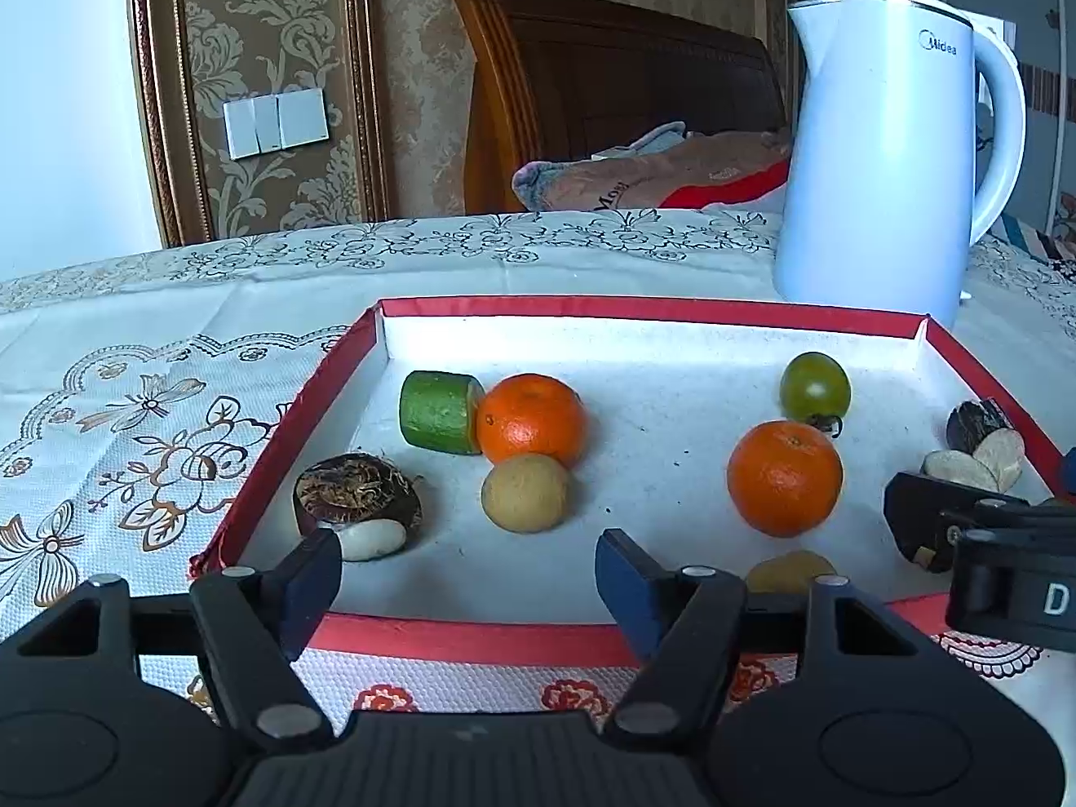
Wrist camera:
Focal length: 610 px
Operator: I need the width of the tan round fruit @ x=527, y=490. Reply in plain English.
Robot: 30 mm wide.
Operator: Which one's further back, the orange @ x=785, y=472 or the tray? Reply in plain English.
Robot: The more distant is the tray.
